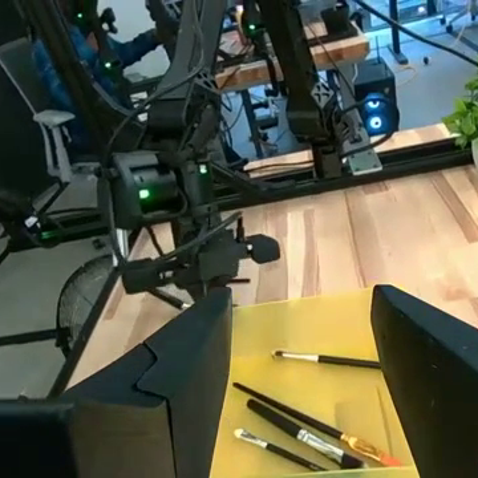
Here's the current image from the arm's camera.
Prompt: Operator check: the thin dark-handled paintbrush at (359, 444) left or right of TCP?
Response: right

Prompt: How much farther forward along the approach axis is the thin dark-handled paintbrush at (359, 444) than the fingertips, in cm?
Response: 19.4

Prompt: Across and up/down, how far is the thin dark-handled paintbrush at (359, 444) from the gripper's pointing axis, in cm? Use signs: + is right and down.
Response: [6.7, 24.8]

